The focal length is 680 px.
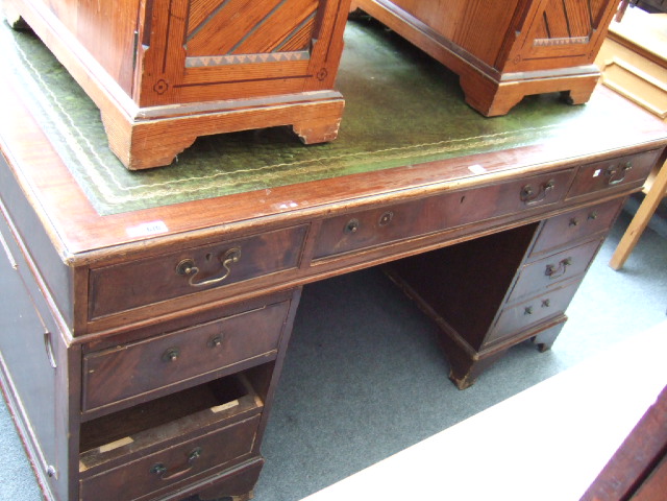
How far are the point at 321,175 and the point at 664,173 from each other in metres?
1.83

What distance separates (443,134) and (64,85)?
0.77 m

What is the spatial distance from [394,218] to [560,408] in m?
0.66

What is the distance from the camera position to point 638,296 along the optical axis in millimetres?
2645

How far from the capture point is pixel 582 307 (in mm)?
2523

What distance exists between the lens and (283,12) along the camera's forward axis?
1115 millimetres

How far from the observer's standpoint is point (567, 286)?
2.06 m

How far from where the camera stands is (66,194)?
985 millimetres

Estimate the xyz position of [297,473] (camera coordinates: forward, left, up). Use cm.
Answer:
(168, 9, -55)

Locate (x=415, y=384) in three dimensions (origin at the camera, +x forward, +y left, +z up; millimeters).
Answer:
(2047, -247, -404)

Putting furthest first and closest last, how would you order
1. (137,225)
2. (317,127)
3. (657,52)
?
(657,52)
(317,127)
(137,225)

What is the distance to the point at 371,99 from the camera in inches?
60.5

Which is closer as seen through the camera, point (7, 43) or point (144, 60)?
point (144, 60)

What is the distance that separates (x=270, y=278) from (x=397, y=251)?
1.01ft

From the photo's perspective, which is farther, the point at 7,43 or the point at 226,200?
the point at 7,43

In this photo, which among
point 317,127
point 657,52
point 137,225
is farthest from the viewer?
point 657,52

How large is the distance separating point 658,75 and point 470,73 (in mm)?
1351

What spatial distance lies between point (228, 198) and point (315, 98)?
0.92ft

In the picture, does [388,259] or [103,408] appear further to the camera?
[388,259]

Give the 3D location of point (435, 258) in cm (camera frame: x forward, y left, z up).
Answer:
(209, -31, -2)

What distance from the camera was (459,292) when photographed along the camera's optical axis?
2.03 metres

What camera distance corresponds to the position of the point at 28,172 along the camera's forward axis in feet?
3.30

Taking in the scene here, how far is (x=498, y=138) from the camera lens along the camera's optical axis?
5.01 ft
